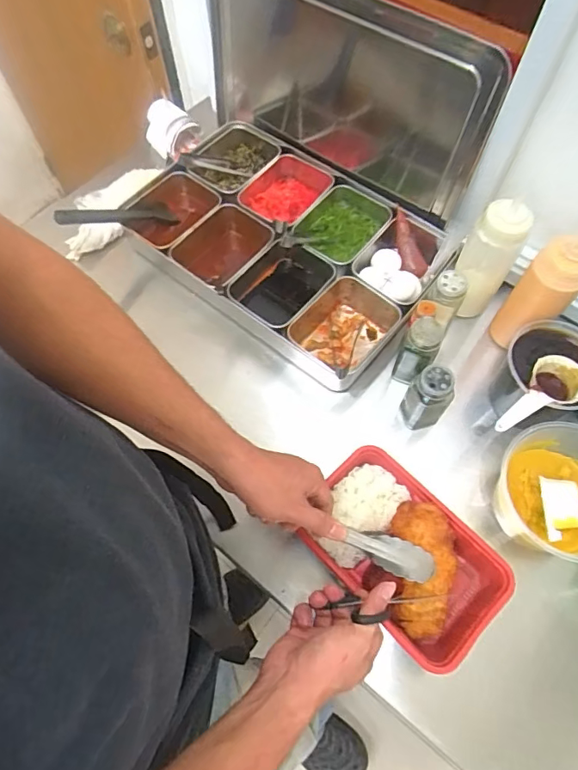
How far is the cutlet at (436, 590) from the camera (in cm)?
52.5
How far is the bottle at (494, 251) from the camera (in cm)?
62.7
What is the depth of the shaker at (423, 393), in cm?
59.3
